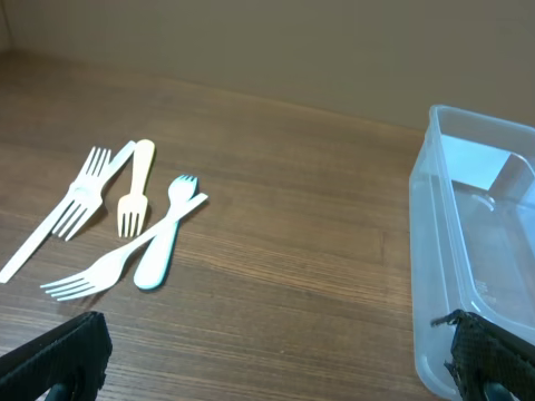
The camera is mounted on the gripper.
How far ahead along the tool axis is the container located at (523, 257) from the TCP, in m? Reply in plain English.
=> Around 0.248 m forward.
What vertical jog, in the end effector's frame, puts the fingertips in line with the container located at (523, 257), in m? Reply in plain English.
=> The up/down offset of the container located at (523, 257) from the tool axis, in the gripper frame, is 0.150 m down.
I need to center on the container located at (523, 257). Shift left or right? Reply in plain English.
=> Right, I think.
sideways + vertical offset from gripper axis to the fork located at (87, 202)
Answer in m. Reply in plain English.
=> The in-plane displacement from the gripper axis to the fork located at (87, 202) amounts to 0.180 m to the left and 0.075 m down.
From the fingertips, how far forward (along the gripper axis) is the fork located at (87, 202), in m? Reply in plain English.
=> Around 0.227 m to go.
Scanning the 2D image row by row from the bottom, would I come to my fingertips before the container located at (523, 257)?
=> Yes.
